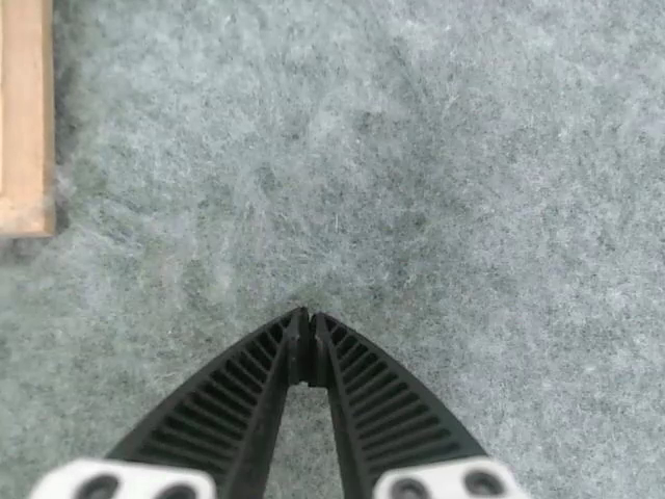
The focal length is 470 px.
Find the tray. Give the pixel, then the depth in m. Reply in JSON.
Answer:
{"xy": [26, 115], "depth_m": 0.131}

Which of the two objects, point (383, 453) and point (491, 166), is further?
point (491, 166)

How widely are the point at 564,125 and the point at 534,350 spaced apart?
88mm

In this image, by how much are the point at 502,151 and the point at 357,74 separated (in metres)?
0.060

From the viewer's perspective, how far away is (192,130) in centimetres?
14.8

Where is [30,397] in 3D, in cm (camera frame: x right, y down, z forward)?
(-8.3, 4.0, 12.5)

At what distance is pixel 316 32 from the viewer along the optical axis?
0.164 m

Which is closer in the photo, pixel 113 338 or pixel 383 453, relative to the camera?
pixel 383 453

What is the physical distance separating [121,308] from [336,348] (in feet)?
0.214

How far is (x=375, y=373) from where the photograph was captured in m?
0.107

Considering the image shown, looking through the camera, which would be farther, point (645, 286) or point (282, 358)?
point (645, 286)

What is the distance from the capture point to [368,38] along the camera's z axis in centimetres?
16.8

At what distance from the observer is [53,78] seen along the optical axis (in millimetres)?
138

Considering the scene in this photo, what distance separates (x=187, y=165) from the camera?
146mm

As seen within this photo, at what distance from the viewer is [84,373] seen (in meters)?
0.129

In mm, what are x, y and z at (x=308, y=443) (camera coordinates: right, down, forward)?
(-10, 57, 138)

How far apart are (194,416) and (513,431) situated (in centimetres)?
11.4

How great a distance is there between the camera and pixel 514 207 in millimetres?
172
